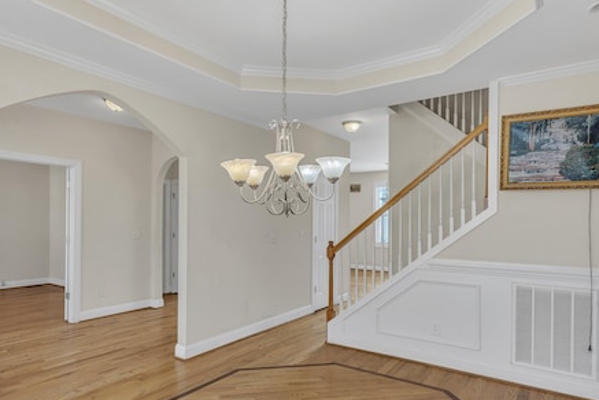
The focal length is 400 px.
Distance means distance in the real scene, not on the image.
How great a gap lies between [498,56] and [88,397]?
385 centimetres

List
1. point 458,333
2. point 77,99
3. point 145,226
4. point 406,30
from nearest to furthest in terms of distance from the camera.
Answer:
point 406,30
point 458,333
point 77,99
point 145,226

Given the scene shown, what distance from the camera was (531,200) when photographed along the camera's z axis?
127 inches

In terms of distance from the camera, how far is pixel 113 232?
5.36 metres

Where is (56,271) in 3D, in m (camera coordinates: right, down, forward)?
(-4.81, 1.43, 7.66)

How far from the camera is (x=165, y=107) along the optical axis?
360 cm

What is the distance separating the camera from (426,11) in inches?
105

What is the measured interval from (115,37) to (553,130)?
3189 mm

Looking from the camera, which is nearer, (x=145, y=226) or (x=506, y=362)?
(x=506, y=362)

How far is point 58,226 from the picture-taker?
767cm

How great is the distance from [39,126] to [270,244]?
3.05 m

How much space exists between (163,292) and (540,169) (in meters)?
6.06

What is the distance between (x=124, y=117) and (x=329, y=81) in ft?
9.40

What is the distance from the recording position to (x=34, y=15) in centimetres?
230

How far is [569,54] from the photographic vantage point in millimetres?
2899

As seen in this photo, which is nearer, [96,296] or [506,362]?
[506,362]

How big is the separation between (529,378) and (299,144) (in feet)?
11.5

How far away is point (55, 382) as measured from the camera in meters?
3.08

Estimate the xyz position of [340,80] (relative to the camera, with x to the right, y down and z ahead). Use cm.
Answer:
(36, -107, 370)

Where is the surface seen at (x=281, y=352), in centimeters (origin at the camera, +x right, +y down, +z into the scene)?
(-18, 154, 390)

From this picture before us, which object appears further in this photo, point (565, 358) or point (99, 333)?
point (99, 333)

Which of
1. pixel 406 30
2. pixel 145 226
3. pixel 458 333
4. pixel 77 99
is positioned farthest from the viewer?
pixel 145 226

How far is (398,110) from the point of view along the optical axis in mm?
4836
